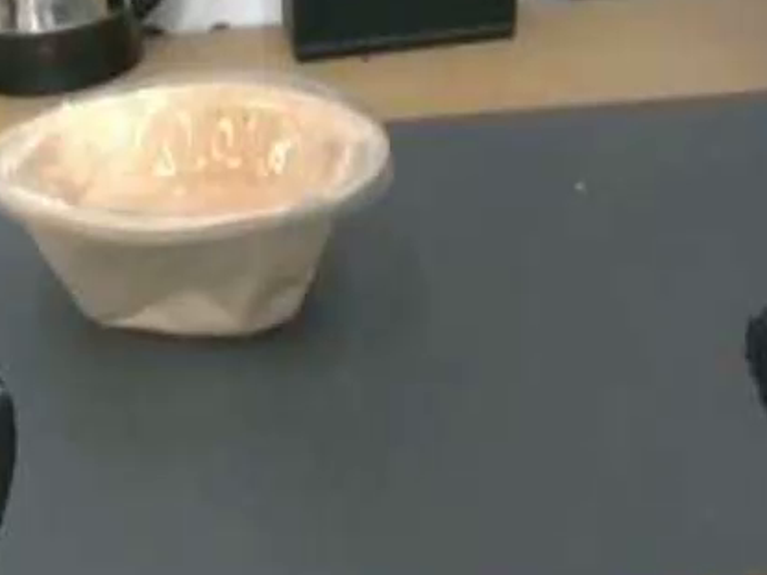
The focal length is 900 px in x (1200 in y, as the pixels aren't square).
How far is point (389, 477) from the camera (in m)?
0.35
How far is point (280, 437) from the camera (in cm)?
37.1
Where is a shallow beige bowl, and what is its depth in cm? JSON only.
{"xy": [174, 241], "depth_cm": 36.5}
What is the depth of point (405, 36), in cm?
78.0
